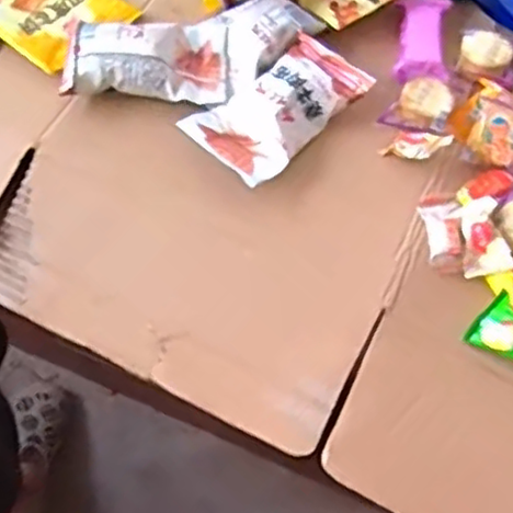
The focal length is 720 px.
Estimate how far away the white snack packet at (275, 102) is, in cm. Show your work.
Opposite edges: (216, 159), (331, 50)
Physical size: about 12.2 cm
Size in pixels = sqrt((331 - 216)^2 + (159 - 50)^2) = 158 px
Depth = focal length * physical size / size in pixels = 720 * 12.2 / 158 = 55.6 cm
